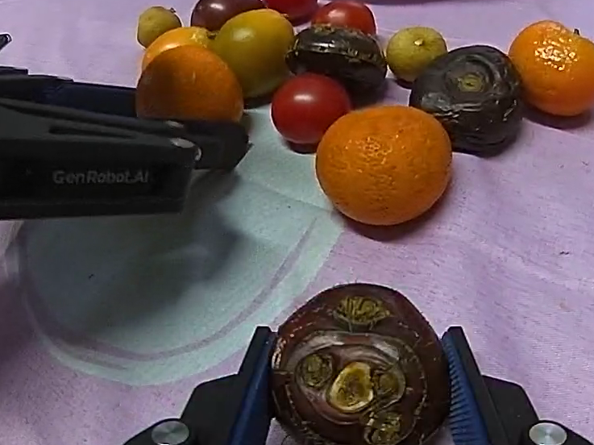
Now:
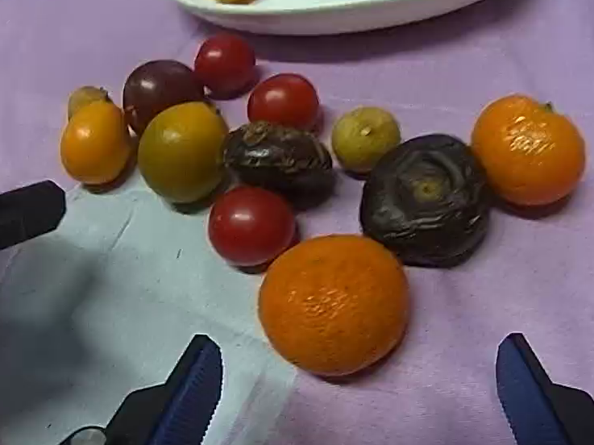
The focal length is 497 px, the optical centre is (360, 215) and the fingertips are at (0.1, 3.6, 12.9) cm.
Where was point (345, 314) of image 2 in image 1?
[399, 152]
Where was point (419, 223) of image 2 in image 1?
[462, 107]
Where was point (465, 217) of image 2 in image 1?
[502, 106]
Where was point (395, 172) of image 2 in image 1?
[442, 70]
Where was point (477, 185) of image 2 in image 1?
[513, 83]
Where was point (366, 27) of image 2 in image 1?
out of view
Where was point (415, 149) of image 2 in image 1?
[460, 54]
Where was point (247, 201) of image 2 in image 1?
[310, 85]
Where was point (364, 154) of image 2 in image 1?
[415, 61]
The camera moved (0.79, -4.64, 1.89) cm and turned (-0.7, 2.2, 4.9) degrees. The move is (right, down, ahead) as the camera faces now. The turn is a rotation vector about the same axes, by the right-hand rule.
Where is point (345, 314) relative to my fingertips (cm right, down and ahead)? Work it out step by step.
In image 1: (399, 152)
Lens distortion: small
With the camera's turn undone = (399, 152) rotated by (0.7, -2.2, -4.9) degrees = (374, 144)
Shift in y = 144 - 314 = -170 px
Pixels from centre = 144 - 215 = -71 px
Depth = (focal length * move down - pixels from centre * move ahead) / shift = (497 * (-4.64) - (-71) * 1.89) / (-170) = (-2306.08 - (-134.19)) / (-170) = -2171.89 / (-170) = 12.8 cm
Right of the camera = (x - centre x) * depth / focal length = (345 - 360) * 12.8 / 497 = -0.4 cm
Down from the camera = (y - centre y) * depth / focal length = (314 - 215) * 12.8 / 497 = 2.5 cm
Offset = (right, down, depth) - fingertips = (-0.4, 2.5, 12.8) - (0.1, 3.6, 12.9) = (-0.5, -1.1, -0.1) cm
If I closed now, would that point be between the fingertips? maybe
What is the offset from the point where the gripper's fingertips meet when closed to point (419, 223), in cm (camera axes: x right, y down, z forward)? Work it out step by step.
In image 1: (462, 107)
Lens distortion: small
With the camera's turn undone = (462, 107) rotated by (0.7, -2.2, -4.9) degrees = (433, 94)
Shift in y = 94 - 223 = -129 px
Pixels from centre = 94 - 215 = -121 px
Depth = (focal length * move down - pixels from centre * move ahead) / shift = (497 * (-4.64) - (-121) * 1.89) / (-129) = (-2306.08 - (-228.69)) / (-129) = -2077.39 / (-129) = 16.1 cm
Right of the camera = (x - centre x) * depth / focal length = (419 - 360) * 16.1 / 497 = 1.9 cm
Down from the camera = (y - centre y) * depth / focal length = (223 - 215) * 16.1 / 497 = 0.3 cm
Offset = (right, down, depth) - fingertips = (1.9, 0.3, 16.1) - (0.1, 3.6, 12.9) = (1.8, -3.3, 3.2) cm
If I closed now, would that point be between the fingertips? no
